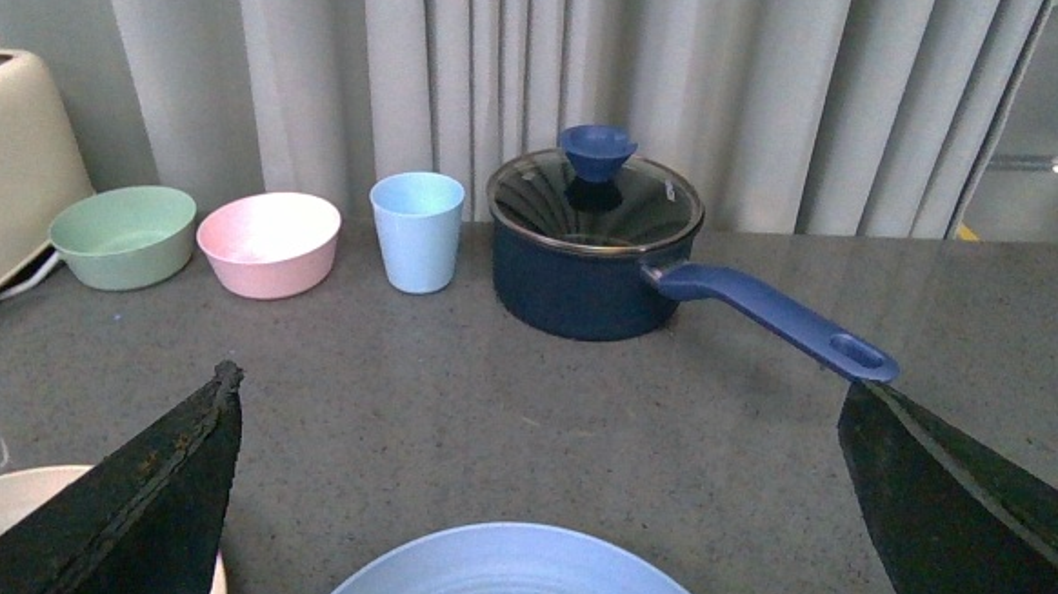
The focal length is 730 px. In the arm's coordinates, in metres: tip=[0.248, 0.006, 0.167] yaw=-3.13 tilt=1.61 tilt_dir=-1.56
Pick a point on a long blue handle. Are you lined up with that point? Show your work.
Long blue handle: at (789, 318)
Where the gripper would land if it went straight down: below the image
Gap right in the image ≈ 0.174 m
Gap up in the image ≈ 0.284 m
Image right, in the arm's axes = (cos(yaw), sin(yaw)) = (cos(-3.13), sin(-3.13)) = (-1.000, -0.012)
Image up, in the arm's axes = (-sin(yaw), cos(yaw)) = (0.012, -1.000)
Move = gap right · image right + gap up · image up = 0.174 · (-1.000, -0.012) + 0.284 · (0.012, -1.000) = (-0.171, -0.286) m
Goal = tip + move = (0.248, 0.006) + (-0.171, -0.286) = (0.077, -0.280) m
Distance to move = √((-0.171)² + (-0.286)²) = 0.333 m
Lined up (within 0.02 m)? 0.333 ≥ 0.02, so no
